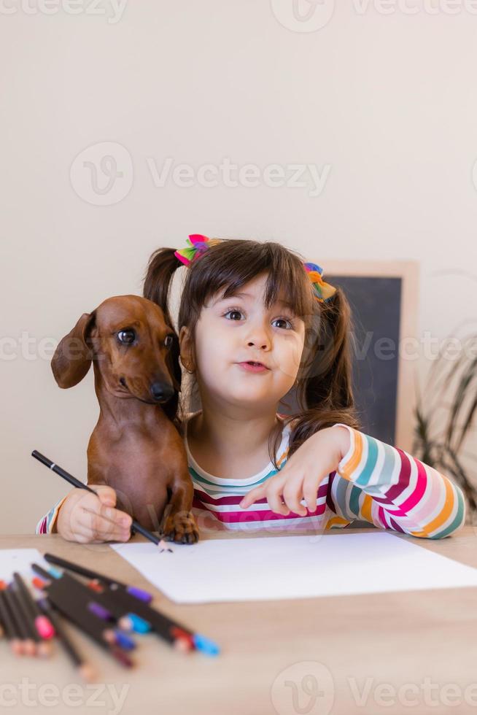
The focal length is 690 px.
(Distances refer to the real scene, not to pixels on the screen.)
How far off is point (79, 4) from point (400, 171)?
1.01 m

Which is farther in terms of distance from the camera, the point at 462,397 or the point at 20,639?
the point at 462,397

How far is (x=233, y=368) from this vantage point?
0.89 meters

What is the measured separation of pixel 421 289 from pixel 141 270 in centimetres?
82

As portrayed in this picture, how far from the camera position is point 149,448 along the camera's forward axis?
76cm

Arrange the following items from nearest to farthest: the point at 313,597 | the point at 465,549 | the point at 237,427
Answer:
the point at 313,597
the point at 465,549
the point at 237,427

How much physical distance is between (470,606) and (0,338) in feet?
5.27

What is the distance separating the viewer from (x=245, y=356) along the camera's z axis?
874 millimetres

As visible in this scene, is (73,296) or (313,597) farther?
(73,296)

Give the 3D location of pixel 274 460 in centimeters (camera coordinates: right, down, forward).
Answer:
(5, 15, 99)

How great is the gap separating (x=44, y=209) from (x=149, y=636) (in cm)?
164

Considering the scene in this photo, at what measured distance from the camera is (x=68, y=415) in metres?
1.97

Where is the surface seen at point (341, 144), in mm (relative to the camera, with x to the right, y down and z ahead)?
(298, -617, 1993)

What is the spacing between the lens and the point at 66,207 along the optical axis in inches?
74.9

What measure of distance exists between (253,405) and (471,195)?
4.74 feet

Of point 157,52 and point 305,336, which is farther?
point 157,52

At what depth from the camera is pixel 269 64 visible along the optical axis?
1945mm

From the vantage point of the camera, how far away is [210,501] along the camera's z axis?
953 millimetres

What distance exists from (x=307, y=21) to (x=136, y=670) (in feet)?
6.28

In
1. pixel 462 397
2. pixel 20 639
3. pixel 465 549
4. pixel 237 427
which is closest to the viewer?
pixel 20 639

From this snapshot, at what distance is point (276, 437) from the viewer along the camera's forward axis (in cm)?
100

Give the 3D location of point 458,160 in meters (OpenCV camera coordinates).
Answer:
(0.66, -0.59, 2.06)

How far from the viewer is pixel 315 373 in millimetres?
1094
